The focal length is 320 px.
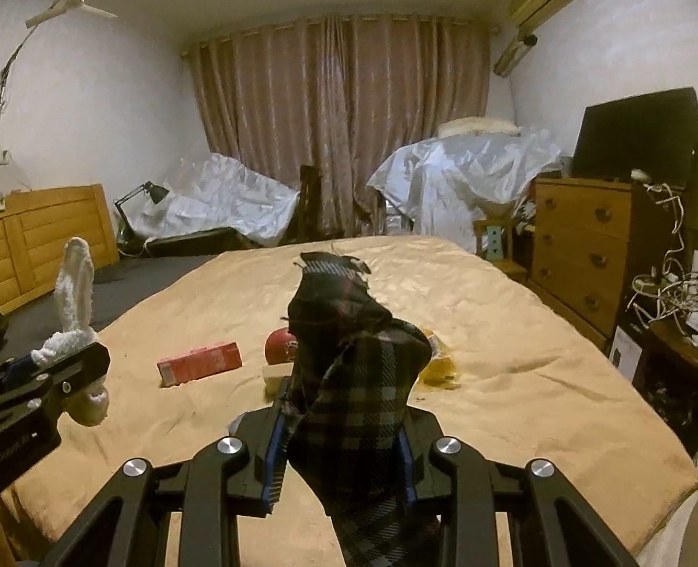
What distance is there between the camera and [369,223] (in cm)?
260.8

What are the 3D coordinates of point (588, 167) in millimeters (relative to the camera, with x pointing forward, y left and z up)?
(1261, -1260, 631)

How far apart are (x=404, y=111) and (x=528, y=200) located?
1.313m

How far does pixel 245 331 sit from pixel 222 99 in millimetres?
2663

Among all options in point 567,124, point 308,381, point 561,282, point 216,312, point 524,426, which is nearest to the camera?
point 308,381

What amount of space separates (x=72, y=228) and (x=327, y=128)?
2.007 meters

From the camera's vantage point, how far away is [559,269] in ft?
4.425

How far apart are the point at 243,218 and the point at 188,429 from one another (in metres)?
1.956

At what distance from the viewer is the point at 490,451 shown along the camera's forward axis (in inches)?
10.36

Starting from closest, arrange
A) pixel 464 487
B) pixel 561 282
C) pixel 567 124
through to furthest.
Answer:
pixel 464 487
pixel 561 282
pixel 567 124

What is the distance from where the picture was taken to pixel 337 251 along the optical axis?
1.254 metres

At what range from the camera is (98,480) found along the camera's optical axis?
219mm

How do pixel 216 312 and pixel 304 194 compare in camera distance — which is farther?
pixel 304 194

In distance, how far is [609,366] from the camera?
343 mm

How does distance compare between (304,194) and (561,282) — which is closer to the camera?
(561,282)

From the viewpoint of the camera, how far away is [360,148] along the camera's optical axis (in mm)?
2491

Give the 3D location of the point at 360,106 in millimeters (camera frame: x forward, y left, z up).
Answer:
(2390, -102, 1473)

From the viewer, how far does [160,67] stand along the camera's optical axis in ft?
6.411

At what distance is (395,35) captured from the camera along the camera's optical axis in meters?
2.180

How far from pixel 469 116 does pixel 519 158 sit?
0.917 metres

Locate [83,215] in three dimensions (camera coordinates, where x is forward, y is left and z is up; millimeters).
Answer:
(1355, 1525, 424)

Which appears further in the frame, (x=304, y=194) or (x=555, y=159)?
(x=304, y=194)

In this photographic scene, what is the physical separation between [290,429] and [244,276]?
0.998 meters
